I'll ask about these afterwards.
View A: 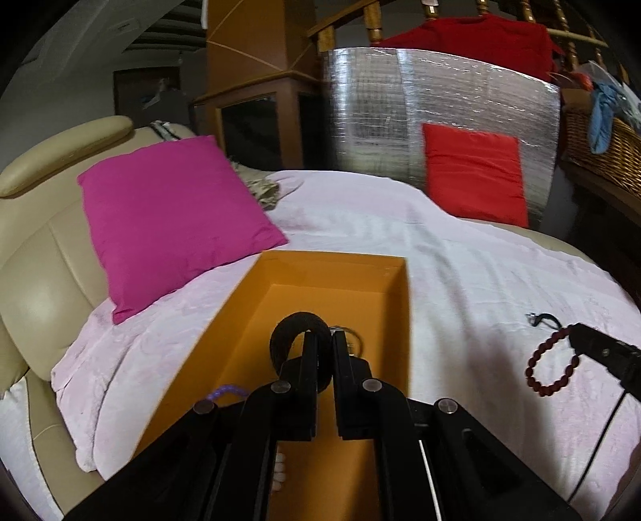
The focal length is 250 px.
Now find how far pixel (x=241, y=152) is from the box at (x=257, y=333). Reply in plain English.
Close to 85 centimeters.
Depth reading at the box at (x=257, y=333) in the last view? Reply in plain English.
The depth is 30 centimeters.
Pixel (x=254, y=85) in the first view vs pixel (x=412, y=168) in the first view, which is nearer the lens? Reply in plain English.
Pixel (x=254, y=85) in the first view, it seems.
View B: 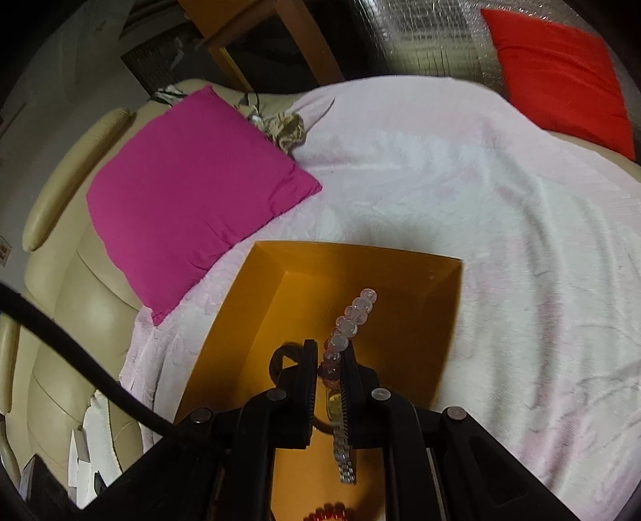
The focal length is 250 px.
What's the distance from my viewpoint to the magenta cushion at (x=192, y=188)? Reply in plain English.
Close to 33 centimeters.
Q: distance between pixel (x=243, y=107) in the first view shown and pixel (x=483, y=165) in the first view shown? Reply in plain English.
That's roughly 91 centimeters.
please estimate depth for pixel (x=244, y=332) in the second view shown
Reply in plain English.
Approximately 25 centimeters.
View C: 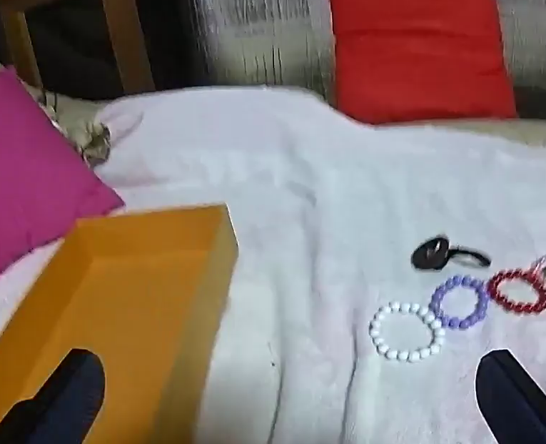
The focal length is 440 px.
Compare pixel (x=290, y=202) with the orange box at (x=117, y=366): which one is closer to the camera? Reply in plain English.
The orange box at (x=117, y=366) is nearer.
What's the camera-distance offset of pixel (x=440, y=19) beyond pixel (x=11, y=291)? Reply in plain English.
Looks like 35 centimeters.
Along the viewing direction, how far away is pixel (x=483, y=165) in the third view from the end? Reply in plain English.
Roughly 66 centimeters from the viewpoint.
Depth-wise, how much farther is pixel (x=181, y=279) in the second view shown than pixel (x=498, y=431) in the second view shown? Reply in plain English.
It's 23 centimeters farther away.
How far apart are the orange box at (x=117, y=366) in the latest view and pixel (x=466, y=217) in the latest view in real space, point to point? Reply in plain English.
My estimate is 41 centimeters.
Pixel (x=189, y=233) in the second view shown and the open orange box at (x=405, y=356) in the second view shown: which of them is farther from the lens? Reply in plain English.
pixel (x=189, y=233) in the second view shown
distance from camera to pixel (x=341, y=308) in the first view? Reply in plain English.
Approximately 32 centimeters.
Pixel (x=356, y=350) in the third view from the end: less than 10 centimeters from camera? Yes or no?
No
